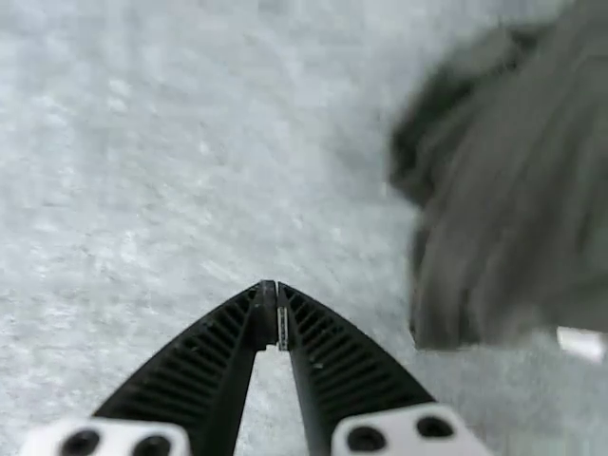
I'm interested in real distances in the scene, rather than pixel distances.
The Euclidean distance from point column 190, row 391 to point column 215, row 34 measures 4.4 inches.
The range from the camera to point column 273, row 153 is 6.3 inches.
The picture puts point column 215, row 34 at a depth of 5.7 inches.
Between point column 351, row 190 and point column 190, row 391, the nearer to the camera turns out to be point column 190, row 391.
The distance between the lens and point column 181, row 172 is 6.4 inches.
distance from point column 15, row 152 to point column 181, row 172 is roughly 2.4 inches
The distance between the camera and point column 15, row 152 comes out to 6.2 inches.
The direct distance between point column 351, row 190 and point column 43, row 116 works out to 4.5 inches.
